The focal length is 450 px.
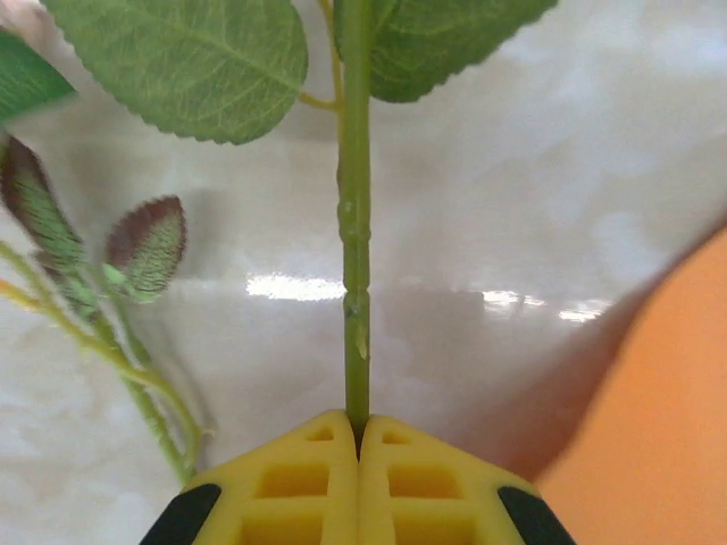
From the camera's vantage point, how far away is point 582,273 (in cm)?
12.5

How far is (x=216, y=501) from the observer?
2.38 inches

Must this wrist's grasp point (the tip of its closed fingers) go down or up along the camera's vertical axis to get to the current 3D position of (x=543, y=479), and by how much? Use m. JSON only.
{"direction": "down", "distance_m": 0.025}

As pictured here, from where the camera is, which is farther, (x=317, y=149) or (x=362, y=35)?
(x=317, y=149)

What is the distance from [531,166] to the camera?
4.84 inches

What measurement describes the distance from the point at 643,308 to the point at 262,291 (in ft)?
0.36

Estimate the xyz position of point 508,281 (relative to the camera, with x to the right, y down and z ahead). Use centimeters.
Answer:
(4.3, 0.1, 12.7)

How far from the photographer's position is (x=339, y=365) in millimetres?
134

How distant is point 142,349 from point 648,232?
0.15 metres

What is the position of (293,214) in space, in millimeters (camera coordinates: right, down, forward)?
(-18, -18, 131)

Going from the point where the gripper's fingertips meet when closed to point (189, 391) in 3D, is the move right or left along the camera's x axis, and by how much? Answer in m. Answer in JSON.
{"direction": "left", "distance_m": 0.053}

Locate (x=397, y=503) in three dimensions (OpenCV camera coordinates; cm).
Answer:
(0.6, 3.1, 6.0)

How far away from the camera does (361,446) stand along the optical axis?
0.08 m

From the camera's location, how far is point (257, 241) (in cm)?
13.3

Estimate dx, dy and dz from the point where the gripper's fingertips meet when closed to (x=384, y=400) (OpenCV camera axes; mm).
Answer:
(8, 3, 41)

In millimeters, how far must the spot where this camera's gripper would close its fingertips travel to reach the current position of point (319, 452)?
21

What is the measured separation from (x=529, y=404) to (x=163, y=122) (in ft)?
0.39

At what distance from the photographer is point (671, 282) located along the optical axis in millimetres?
121

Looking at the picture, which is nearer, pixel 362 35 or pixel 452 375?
pixel 362 35

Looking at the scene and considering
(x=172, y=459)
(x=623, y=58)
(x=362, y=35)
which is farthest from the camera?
(x=172, y=459)

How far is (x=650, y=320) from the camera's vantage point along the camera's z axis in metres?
0.12

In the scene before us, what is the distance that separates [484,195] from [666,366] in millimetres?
68

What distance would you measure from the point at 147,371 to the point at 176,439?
0.082ft

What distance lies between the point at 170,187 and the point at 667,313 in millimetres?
144

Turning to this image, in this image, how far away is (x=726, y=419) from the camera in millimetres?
122

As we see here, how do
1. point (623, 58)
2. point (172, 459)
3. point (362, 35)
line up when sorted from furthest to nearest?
point (172, 459) > point (623, 58) > point (362, 35)
